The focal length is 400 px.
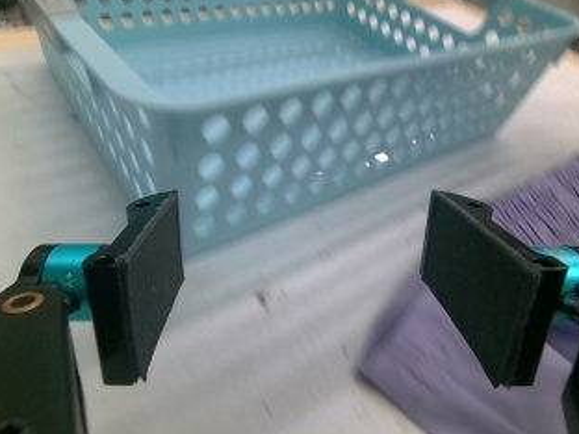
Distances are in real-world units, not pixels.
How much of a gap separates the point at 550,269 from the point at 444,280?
0.096 ft

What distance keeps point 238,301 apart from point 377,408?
2.61 inches

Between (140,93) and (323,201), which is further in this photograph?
(323,201)

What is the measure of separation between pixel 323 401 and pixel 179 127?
0.352 feet

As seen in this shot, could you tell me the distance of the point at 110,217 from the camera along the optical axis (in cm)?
18.3

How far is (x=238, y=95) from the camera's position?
0.13 metres

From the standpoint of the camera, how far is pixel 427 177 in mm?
258

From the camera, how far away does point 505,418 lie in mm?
140

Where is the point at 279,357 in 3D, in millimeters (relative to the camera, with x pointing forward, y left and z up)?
(154, 4, -53)

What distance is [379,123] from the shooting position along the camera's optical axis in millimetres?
193

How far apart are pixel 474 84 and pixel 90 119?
20.8 cm

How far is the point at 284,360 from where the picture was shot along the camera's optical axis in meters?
0.15

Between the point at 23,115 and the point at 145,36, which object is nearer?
the point at 23,115

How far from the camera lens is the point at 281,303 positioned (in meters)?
0.17

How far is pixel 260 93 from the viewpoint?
13.1 centimetres

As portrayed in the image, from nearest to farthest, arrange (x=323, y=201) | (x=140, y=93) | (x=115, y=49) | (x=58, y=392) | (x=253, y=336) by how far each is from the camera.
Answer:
(x=58, y=392)
(x=140, y=93)
(x=253, y=336)
(x=323, y=201)
(x=115, y=49)

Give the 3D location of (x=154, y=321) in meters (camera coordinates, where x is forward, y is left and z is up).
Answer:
(0.082, 0.028, -0.022)

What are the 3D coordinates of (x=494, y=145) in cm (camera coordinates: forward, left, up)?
(30.4, -15.1, 5.3)

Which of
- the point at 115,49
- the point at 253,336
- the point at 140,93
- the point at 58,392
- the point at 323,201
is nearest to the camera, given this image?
the point at 58,392

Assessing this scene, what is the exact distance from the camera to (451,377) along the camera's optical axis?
15.0 centimetres

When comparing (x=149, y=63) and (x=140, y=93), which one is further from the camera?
(x=149, y=63)

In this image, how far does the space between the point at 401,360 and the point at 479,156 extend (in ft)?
0.62

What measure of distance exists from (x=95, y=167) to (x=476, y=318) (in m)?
0.19
